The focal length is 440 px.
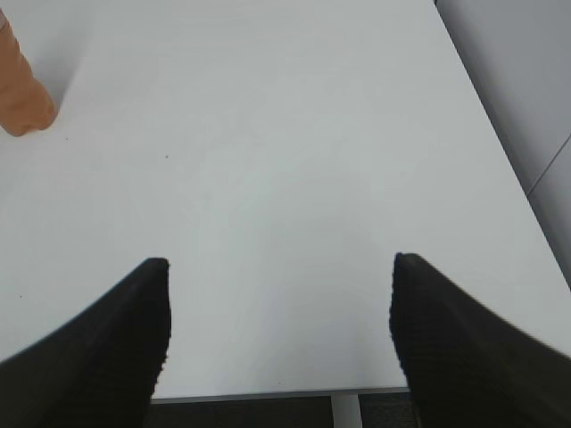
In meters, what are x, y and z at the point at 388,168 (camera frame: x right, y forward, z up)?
(0.105, 0.457, 0.030)

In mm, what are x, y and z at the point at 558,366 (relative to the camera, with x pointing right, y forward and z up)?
(43, 69, -27)

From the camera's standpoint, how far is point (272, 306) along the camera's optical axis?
36.7cm

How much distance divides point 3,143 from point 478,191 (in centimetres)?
49.8

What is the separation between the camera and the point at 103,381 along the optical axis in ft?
0.259

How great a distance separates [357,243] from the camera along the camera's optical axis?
40.3 centimetres

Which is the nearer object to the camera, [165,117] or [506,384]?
[506,384]

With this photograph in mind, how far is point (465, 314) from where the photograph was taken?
8.7 cm

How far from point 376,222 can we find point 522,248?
0.133m

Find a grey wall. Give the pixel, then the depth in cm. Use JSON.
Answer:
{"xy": [526, 80], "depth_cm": 48.5}

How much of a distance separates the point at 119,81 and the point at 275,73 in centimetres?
18.8

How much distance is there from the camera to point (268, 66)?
0.554 meters

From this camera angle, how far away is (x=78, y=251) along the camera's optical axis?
394 mm

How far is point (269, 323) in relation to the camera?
358 millimetres

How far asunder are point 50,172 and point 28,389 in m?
0.437

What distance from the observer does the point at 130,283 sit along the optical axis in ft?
0.328

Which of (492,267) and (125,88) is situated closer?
(492,267)

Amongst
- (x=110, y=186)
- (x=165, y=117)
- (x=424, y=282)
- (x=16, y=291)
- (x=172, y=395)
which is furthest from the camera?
(x=165, y=117)
